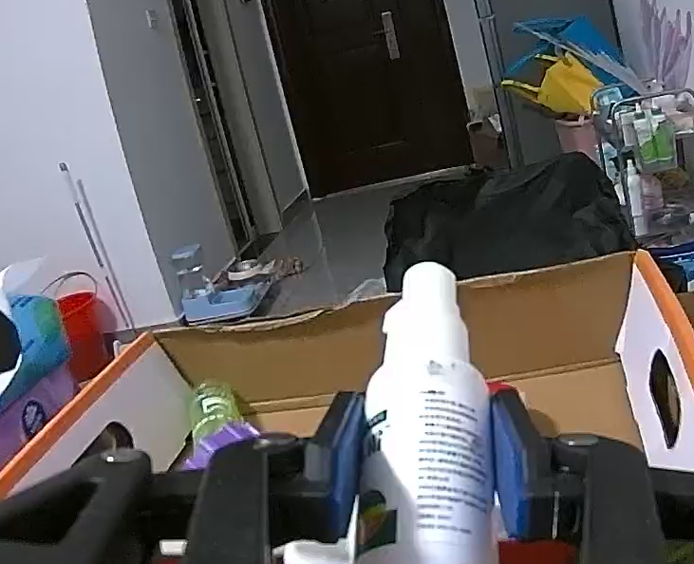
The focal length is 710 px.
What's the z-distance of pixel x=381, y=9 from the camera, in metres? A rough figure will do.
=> 4.3 meters.
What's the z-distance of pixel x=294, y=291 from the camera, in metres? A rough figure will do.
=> 3.1 meters.
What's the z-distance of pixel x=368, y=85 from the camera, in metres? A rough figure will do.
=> 4.5 meters.
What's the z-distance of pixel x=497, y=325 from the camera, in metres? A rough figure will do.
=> 0.4 meters.
